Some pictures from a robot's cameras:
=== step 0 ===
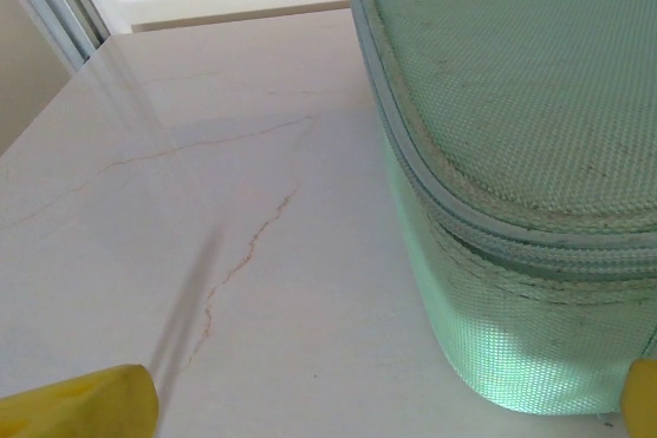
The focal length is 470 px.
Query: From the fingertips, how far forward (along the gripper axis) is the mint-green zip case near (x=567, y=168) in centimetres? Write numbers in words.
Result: three centimetres
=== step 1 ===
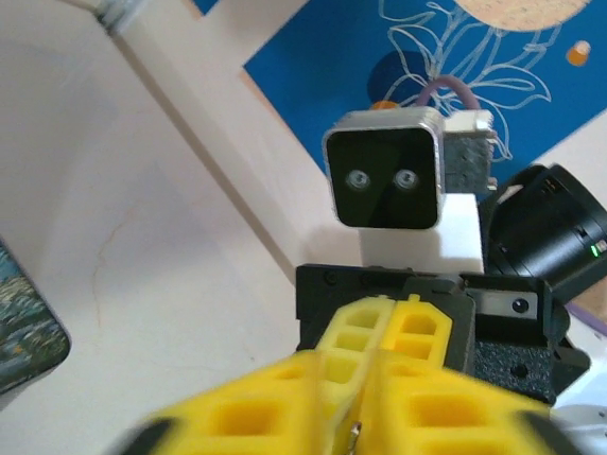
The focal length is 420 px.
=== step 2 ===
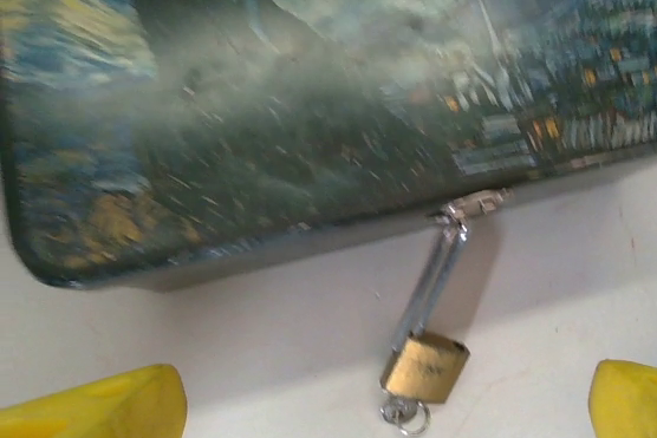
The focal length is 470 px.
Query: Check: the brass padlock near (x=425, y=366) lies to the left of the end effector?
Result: no
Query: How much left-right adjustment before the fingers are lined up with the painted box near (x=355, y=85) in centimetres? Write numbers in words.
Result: left: one centimetre
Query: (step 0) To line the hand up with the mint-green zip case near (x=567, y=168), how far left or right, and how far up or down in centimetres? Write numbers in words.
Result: right: four centimetres, up: four centimetres
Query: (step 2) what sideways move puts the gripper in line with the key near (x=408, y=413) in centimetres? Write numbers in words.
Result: right: one centimetre
